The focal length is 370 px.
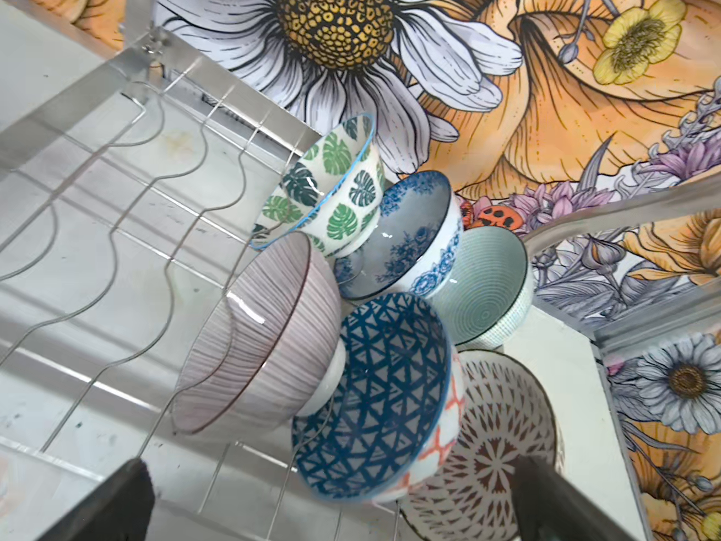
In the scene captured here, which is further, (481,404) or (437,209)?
(437,209)

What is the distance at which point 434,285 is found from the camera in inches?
10.34

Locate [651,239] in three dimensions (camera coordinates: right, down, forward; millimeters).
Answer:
(351, -35, 479)

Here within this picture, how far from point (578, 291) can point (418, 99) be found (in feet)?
1.210

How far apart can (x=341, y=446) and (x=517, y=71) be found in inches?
13.21

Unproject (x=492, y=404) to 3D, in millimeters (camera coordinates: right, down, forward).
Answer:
(93, 89, 273)

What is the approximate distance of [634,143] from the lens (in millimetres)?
390

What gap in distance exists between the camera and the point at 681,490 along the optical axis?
1.588 ft

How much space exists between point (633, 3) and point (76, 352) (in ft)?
1.528

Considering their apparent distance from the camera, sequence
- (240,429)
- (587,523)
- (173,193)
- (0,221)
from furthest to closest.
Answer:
(173,193), (0,221), (240,429), (587,523)

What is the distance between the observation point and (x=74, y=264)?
23.5 cm

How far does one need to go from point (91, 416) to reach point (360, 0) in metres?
0.353

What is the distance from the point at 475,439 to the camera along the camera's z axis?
275 mm

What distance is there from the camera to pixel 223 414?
0.477ft

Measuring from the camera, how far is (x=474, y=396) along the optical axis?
0.920 feet

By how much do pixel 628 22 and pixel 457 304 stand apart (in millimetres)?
254

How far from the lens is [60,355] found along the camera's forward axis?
0.208m

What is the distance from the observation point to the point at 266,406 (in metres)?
0.153

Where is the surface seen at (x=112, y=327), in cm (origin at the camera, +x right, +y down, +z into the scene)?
(-16.3, 3.5, 23.0)

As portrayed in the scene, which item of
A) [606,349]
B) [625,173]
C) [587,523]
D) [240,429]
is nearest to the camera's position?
[587,523]

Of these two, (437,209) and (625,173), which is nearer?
(437,209)

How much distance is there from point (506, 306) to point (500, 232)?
0.221 ft

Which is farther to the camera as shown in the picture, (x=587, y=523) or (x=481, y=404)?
(x=481, y=404)
